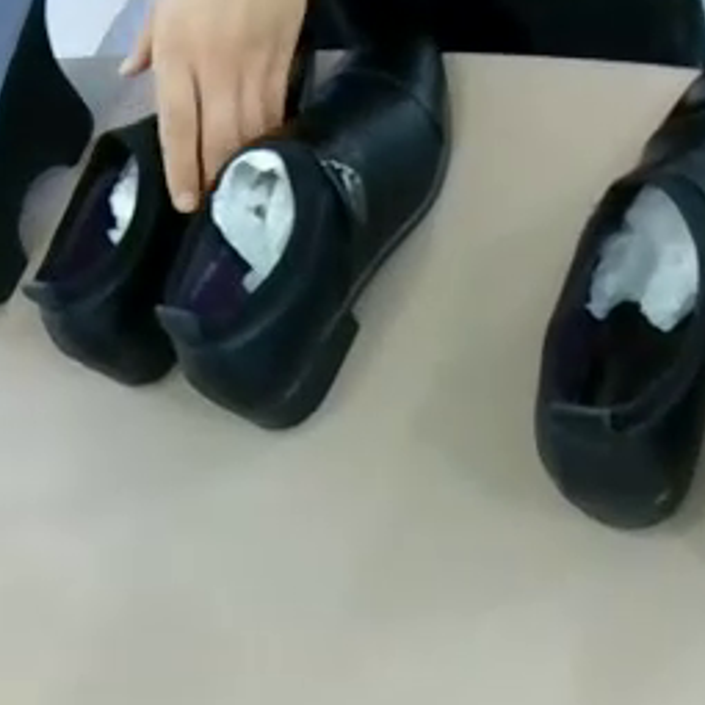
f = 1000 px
**Coming at the buckled black shoe at [311, 205] from the side opposite the glossy black shoe at [642, 454]: is that the right or left in the camera image?**
left

**Scanning this photo from bottom to top, which do you reach first, the buckled black shoe at [311, 205] or the glossy black shoe at [642, 454]?**
the glossy black shoe

**I want a half-size crop that includes the glossy black shoe at [642, 454]. Which half do I discard, left or right?**
left

**If the photo were a map with north at the top, would the buckled black shoe at [311, 205] be north of the glossy black shoe at [642, 454]?**
yes

